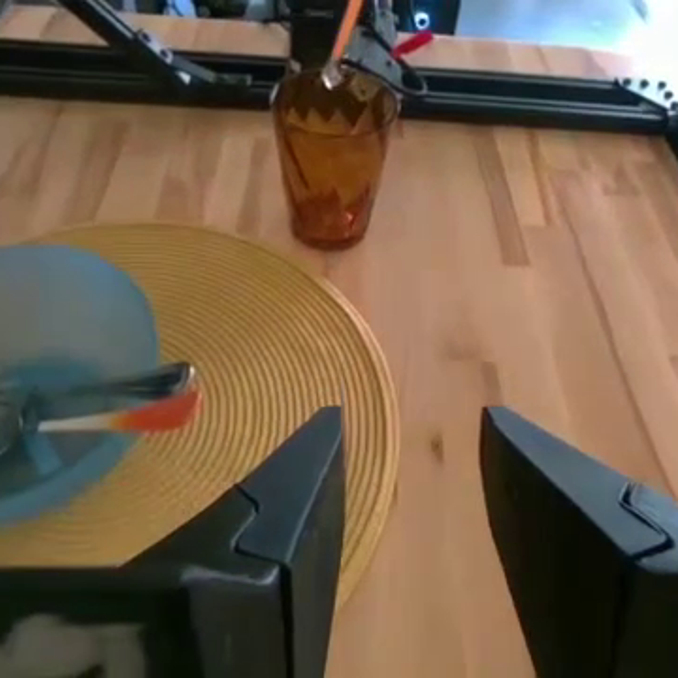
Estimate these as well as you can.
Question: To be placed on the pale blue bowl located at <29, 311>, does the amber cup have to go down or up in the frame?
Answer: down

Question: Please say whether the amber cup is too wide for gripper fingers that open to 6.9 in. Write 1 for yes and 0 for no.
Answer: 0

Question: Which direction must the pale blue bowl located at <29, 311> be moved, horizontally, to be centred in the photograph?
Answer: right

